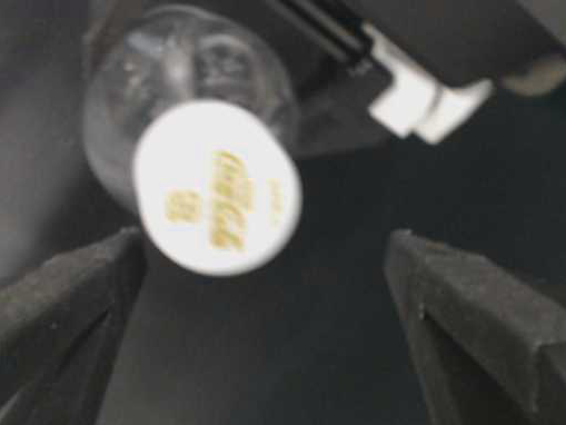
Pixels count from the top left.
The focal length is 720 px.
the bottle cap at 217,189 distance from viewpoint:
15 centimeters
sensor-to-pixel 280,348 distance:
37 centimeters
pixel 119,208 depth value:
34 centimeters
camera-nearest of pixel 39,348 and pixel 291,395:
pixel 39,348
